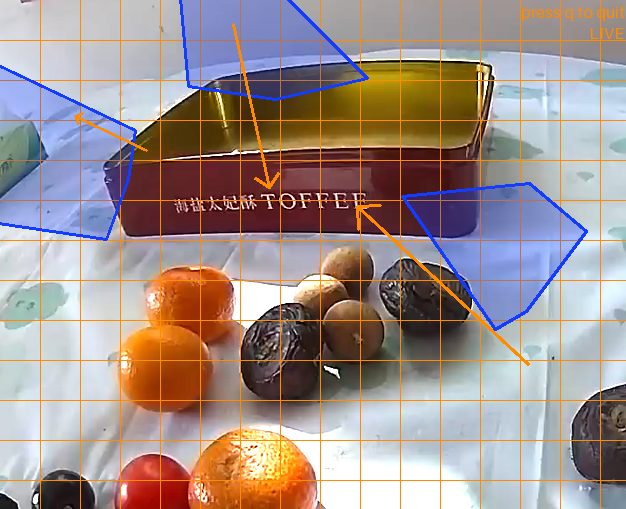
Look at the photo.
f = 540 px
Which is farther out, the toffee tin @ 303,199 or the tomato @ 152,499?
The toffee tin.
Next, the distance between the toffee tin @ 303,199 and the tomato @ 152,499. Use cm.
18.2 cm.
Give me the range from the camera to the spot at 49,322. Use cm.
29.6 cm.
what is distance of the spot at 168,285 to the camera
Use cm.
23.4 cm.
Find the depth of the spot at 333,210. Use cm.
29.3 cm.
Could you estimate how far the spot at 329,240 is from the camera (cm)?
29.6 cm.
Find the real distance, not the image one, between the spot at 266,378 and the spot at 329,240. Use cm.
11.4 cm.
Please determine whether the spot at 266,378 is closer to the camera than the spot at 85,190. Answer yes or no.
Yes.
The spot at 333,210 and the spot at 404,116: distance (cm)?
16.5 cm.
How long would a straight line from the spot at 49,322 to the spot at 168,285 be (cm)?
11.6 cm.
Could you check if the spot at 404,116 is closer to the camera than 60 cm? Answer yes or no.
Yes.
